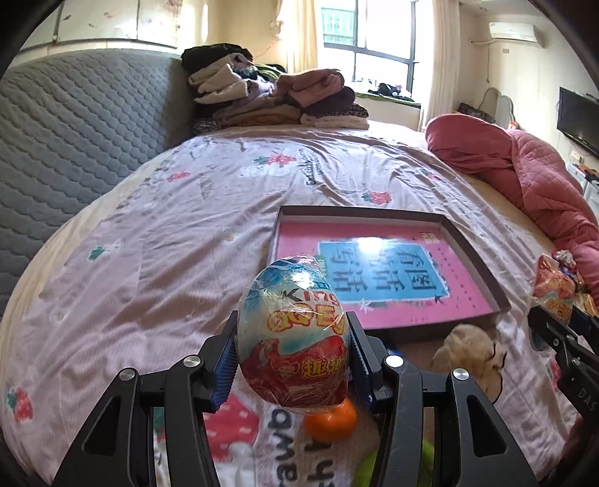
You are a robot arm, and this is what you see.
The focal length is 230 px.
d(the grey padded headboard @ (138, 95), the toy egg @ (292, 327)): 107.1 centimeters.
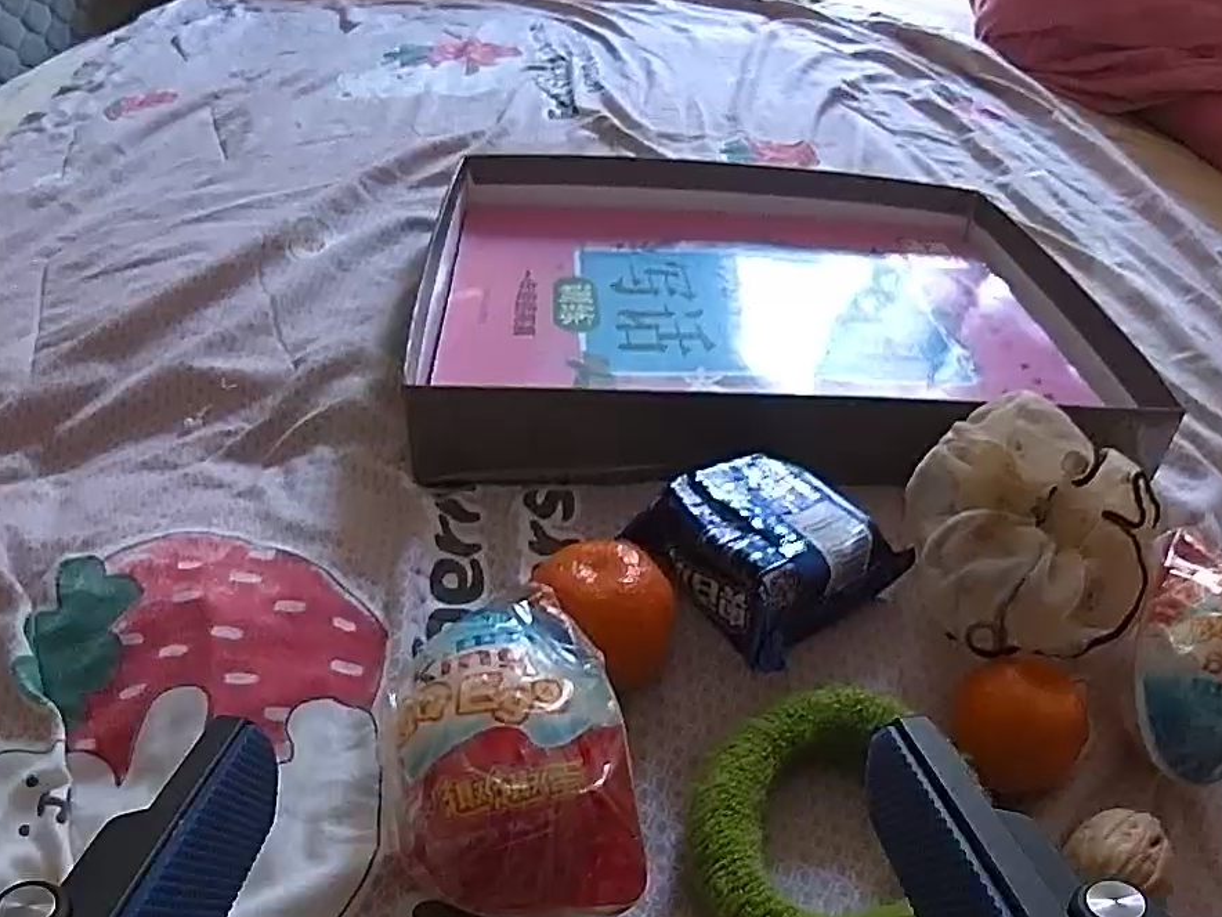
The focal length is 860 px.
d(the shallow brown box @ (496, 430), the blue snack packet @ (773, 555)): 10.1 centimeters.
